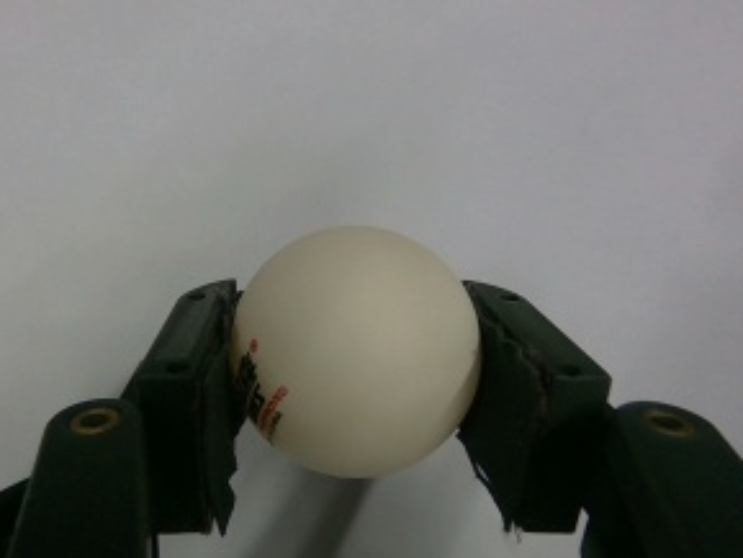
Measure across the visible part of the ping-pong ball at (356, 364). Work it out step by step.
Actual size ≈ 3.3 cm
Opposite edges: (356, 227), (356, 477)
Apparent size = 477 - 227 = 250 px
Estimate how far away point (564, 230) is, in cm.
15.8
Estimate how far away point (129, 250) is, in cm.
15.3
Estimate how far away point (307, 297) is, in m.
0.068
